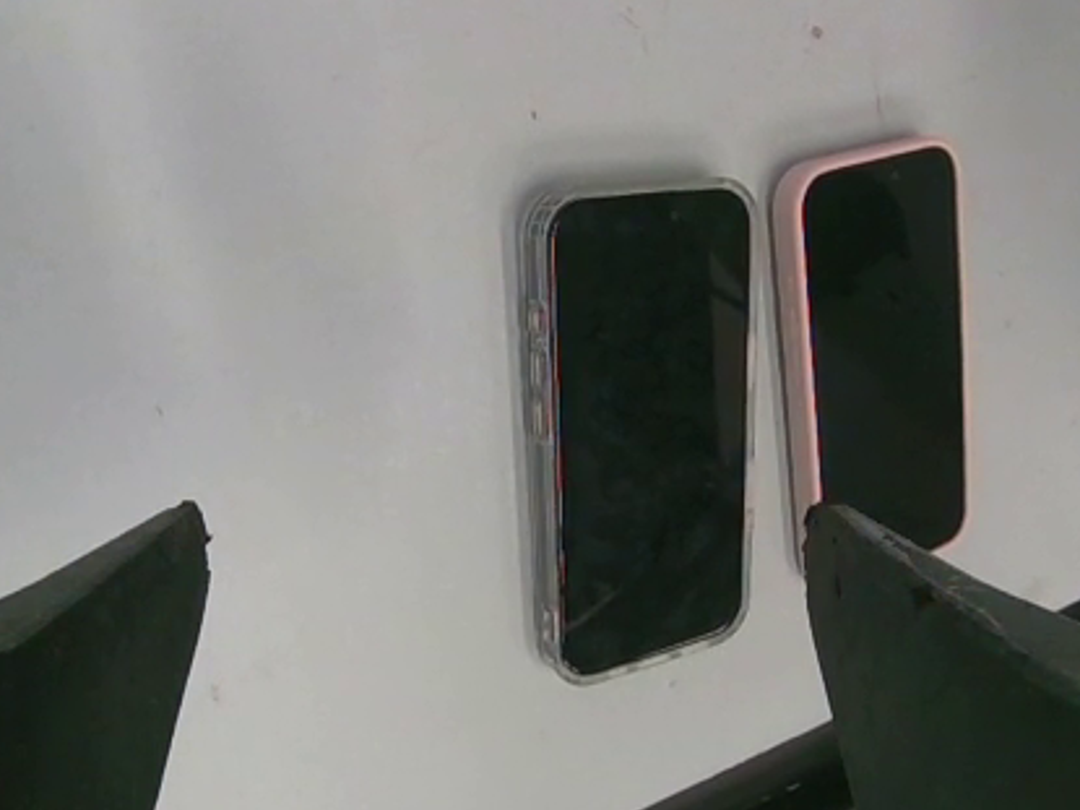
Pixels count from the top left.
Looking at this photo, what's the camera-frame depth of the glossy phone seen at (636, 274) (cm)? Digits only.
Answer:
29.1
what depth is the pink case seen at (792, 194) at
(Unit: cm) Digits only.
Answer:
31.4
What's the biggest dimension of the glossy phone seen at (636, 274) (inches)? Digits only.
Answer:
5.7
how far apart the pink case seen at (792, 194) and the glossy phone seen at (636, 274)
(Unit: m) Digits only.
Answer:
0.062
